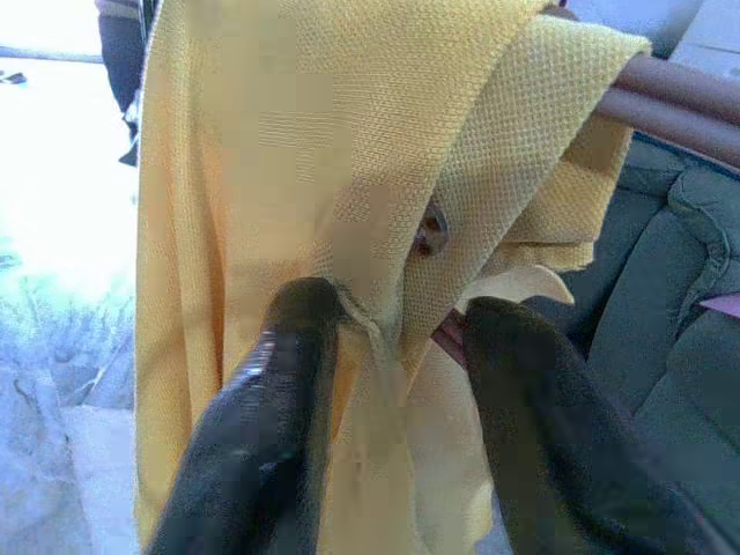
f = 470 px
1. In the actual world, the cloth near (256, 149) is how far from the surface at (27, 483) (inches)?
36.2 inches
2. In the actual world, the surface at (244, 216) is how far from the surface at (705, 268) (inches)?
39.4 inches
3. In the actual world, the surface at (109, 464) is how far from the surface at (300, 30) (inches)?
36.9 inches
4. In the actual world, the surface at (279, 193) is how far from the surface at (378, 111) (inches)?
1.8 inches
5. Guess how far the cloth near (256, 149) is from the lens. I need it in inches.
4.9 inches
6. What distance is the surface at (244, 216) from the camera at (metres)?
0.135 metres
